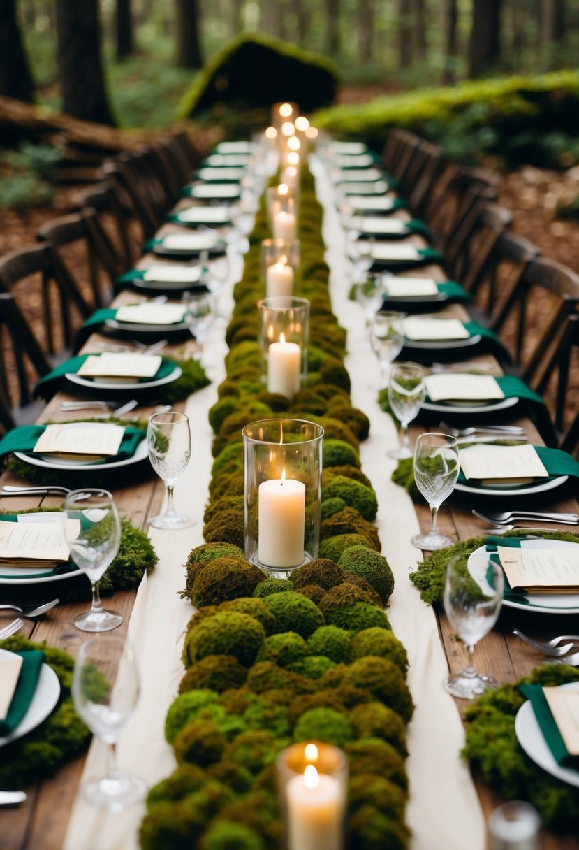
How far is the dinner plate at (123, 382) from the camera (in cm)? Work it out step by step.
Edge pixels: (69, 381), (182, 373)
Physical size ≈ 30.9 cm
Size in pixels = sqrt((182 - 69)^2 + (381 - 373)^2) = 113 px
Focal length ≈ 1000 px
Distance = focal length * physical size / size in pixels = 1000 * 30.9 / 113 = 273.5 cm
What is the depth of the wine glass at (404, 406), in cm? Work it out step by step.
Edge pixels: (406, 363), (406, 459)
Physical size ≈ 21.7 cm
Size in pixels = 459 - 363 = 96 px
Distance = focal length * physical size / size in pixels = 1000 * 21.7 / 96 = 226.0 cm
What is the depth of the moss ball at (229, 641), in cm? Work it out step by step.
Edge pixels: (185, 639), (264, 639)
Physical size ≈ 11.2 cm
Size in pixels = 264 - 185 = 79 px
Distance = focal length * physical size / size in pixels = 1000 * 11.2 / 79 = 141.8 cm
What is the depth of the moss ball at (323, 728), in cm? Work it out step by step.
Edge pixels: (294, 727), (353, 735)
Physical size ≈ 7.4 cm
Size in pixels = sqrt((353 - 294)^2 + (735 - 727)^2) = 60 px
Distance = focal length * physical size / size in pixels = 1000 * 7.4 / 60 = 123.3 cm
